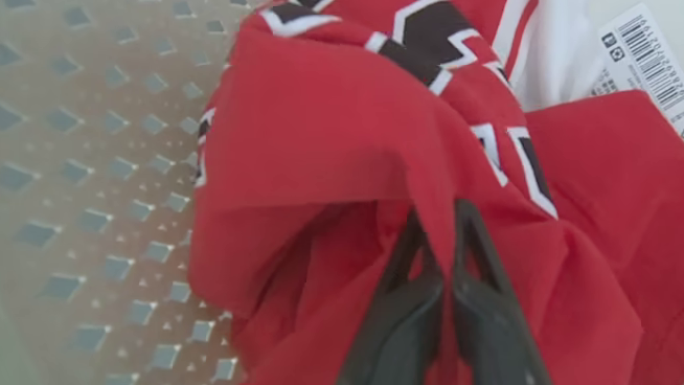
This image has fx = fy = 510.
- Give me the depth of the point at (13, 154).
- 134 mm
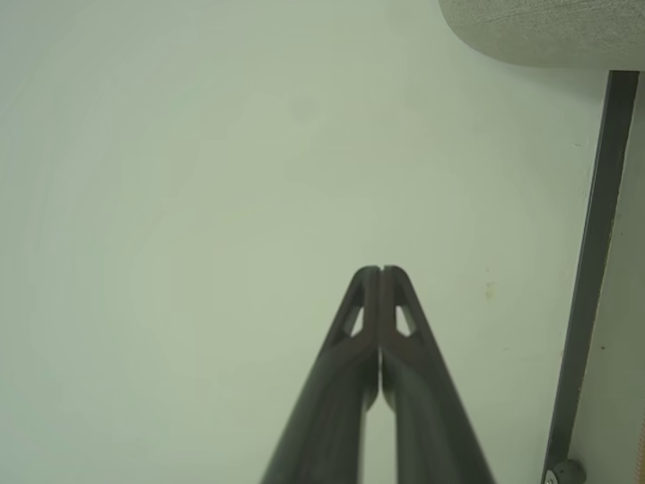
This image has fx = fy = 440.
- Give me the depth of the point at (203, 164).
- 616 mm
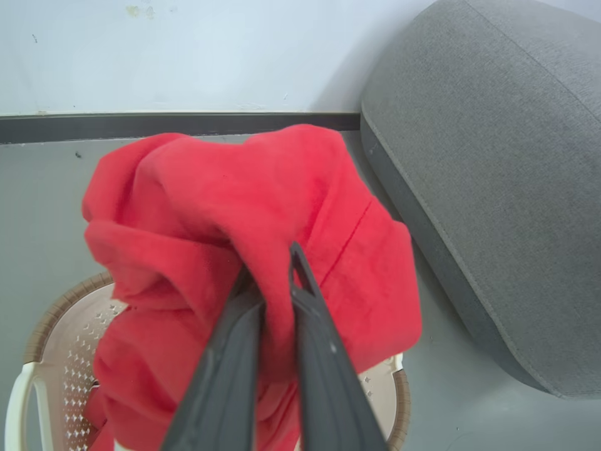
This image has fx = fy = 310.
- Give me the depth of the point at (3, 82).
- 358 mm
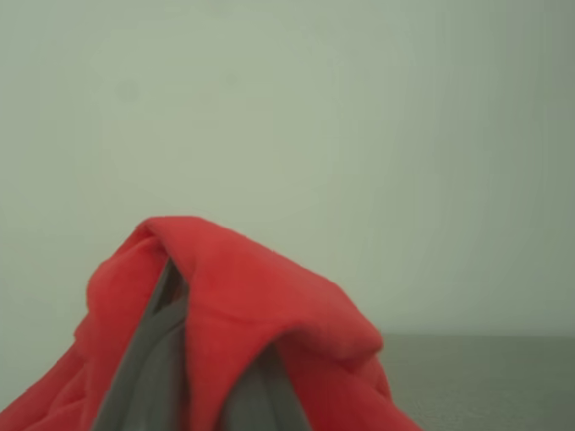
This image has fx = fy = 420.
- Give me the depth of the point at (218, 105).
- 503 mm
